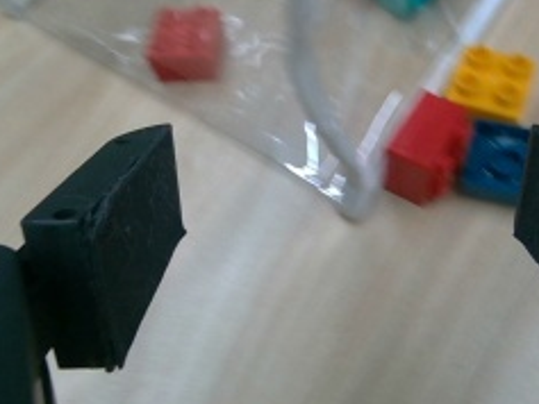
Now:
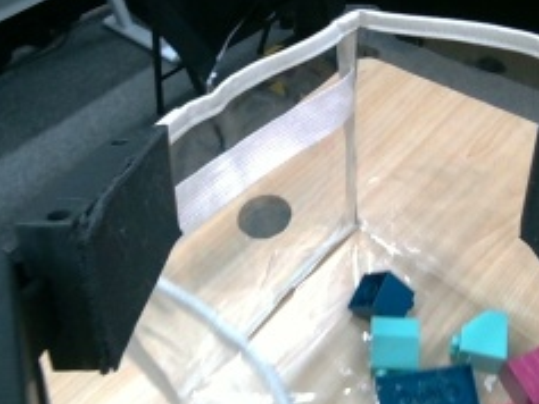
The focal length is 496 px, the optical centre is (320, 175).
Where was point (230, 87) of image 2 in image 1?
out of view
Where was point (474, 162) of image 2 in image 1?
out of view
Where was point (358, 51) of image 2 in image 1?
out of view
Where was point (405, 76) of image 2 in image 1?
out of view
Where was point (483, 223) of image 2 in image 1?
out of view
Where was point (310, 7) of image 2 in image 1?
out of view
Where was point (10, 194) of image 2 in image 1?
out of view
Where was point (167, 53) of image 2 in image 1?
out of view
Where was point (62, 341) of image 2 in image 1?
on the gripper
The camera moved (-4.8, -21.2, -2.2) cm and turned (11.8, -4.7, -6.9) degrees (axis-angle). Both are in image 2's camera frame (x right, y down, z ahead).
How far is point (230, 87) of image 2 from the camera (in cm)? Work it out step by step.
Match in image 1: out of view, so can't triangulate
Depth ≈ 24.6 cm
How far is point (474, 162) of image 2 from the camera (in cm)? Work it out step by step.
Match in image 1: out of view, so can't triangulate
Depth ≈ 47.0 cm
